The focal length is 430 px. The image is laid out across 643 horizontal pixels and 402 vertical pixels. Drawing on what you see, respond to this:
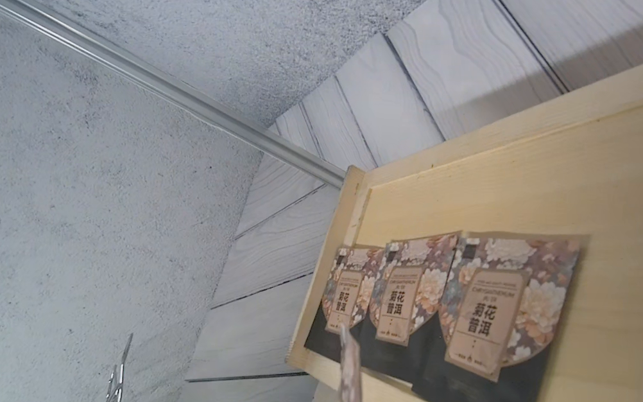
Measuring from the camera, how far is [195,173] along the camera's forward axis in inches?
31.40

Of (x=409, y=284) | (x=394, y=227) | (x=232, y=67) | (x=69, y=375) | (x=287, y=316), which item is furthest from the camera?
(x=287, y=316)

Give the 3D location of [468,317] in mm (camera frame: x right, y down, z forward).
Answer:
(78, 58, 217)

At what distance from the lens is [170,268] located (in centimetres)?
77.1

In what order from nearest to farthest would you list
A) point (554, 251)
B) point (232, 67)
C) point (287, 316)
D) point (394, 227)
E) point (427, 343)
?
point (554, 251), point (427, 343), point (394, 227), point (232, 67), point (287, 316)

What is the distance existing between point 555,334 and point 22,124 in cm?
78.0

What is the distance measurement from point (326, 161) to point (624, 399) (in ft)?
2.314

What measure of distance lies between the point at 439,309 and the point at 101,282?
0.654 meters

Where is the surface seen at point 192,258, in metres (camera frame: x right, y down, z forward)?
(-0.228, 0.100, 0.786)

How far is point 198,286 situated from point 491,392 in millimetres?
674

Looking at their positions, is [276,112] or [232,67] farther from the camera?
[276,112]

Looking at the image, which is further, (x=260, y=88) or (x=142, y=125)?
(x=142, y=125)

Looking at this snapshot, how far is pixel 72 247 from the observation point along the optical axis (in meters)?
0.718

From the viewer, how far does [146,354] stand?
74.8 centimetres

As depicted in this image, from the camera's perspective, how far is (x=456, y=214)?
26.4cm

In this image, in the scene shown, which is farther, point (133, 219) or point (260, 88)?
point (133, 219)

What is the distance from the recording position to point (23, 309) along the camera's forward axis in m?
0.686

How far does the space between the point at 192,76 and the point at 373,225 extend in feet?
1.641

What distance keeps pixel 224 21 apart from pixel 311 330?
35.6 cm

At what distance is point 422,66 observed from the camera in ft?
1.440

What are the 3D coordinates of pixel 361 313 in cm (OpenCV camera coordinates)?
(3.1, 7.8, 31.2)

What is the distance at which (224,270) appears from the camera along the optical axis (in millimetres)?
796

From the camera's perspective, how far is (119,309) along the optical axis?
2.420 ft
